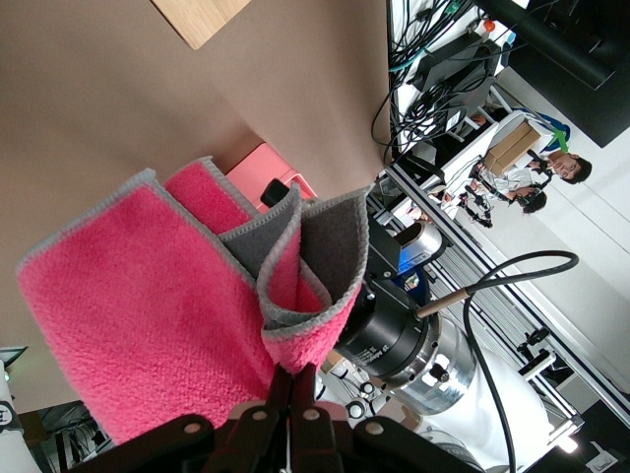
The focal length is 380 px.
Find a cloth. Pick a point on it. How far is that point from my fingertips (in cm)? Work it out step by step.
Where the fingertips would meet: at (294, 385), depth ~ 16.4 cm
Cloth: at (169, 300), depth ~ 19.0 cm
Forward = object depth - fingertip depth = 19.0 - 16.4 = 2.6 cm
Right of the fingertips ~ -6.4 cm
Down from the fingertips ~ -3.3 cm
Distance = sqrt(forward**2 + right**2 + down**2) = sqrt(2.6**2 + (-6.4)**2 + (-3.3)**2) = 7.7 cm
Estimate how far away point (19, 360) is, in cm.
79.8
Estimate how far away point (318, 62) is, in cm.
70.1
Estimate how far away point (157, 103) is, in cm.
53.4
